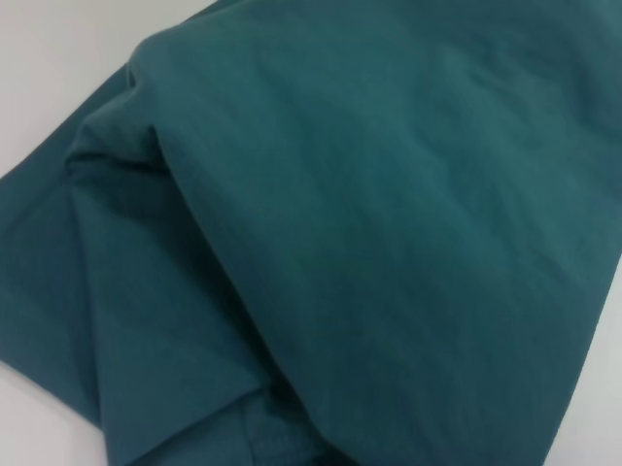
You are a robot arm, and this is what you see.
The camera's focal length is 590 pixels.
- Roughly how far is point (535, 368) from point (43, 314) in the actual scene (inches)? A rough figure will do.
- 7 inches
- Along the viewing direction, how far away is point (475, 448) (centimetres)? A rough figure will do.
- 20 centimetres
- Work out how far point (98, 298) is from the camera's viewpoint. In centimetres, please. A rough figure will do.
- 22 centimetres
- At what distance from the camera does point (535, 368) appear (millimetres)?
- 222 millimetres
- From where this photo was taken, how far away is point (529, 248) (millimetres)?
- 250 millimetres
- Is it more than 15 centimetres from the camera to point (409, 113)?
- yes
